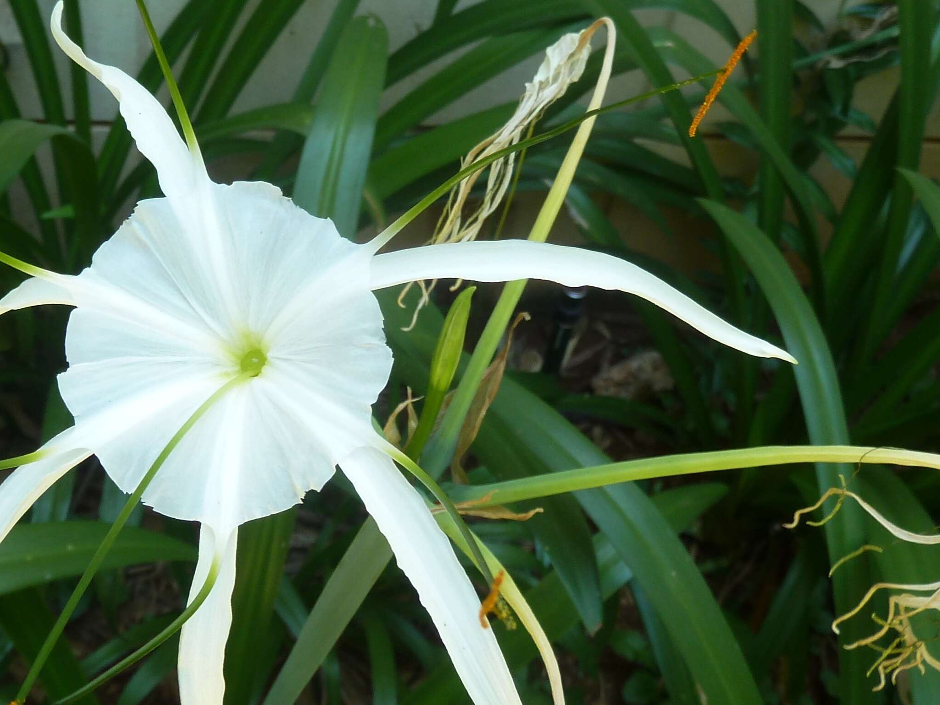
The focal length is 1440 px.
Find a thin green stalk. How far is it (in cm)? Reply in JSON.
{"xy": [515, 289], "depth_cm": 29.5}
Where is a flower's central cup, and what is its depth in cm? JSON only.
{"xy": [222, 334], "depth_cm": 28.1}
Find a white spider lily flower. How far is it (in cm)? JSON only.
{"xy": [265, 420], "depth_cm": 27.2}
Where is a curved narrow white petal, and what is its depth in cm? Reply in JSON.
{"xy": [459, 625], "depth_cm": 25.4}
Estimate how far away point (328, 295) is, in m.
0.27
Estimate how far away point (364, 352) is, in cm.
26.6
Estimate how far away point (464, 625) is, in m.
0.25
